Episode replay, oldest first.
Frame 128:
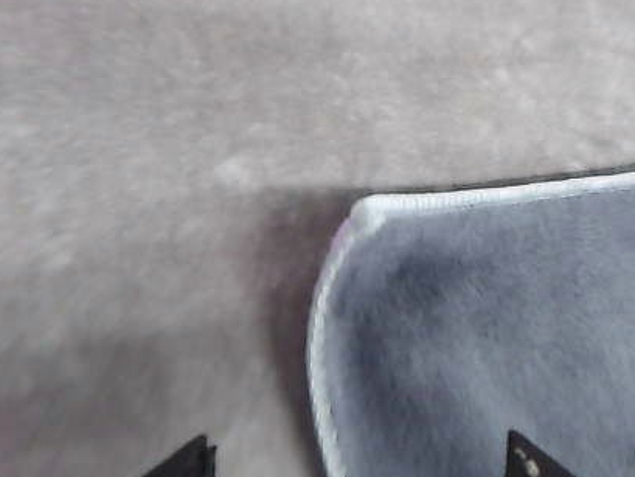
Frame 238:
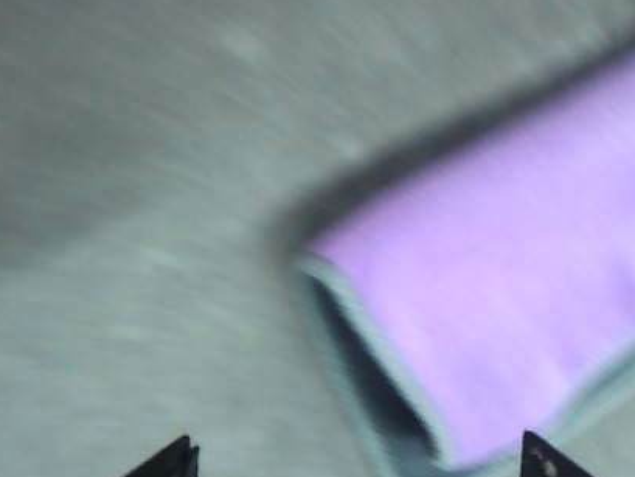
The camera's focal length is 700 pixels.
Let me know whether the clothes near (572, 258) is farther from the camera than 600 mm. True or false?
false
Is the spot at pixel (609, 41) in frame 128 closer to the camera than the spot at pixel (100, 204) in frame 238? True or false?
false
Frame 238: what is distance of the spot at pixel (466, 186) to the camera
about 225 mm
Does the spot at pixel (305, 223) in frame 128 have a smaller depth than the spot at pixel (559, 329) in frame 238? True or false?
true
